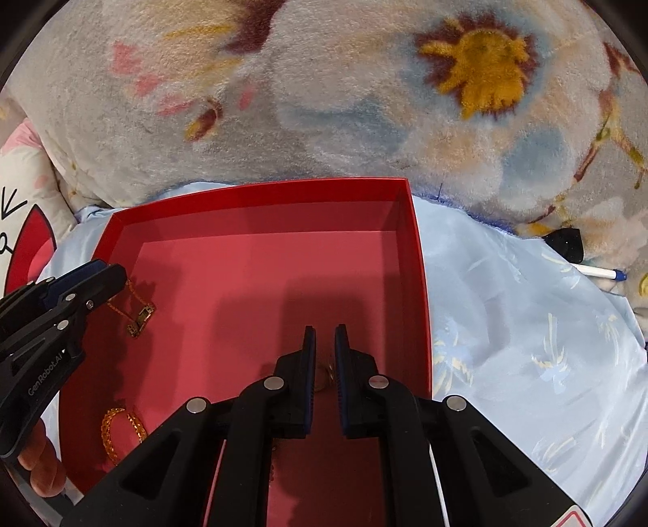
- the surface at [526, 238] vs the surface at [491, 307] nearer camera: the surface at [491, 307]
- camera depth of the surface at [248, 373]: 13.8 centimetres
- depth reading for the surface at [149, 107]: 13.8 centimetres
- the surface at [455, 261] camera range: 15.8 centimetres
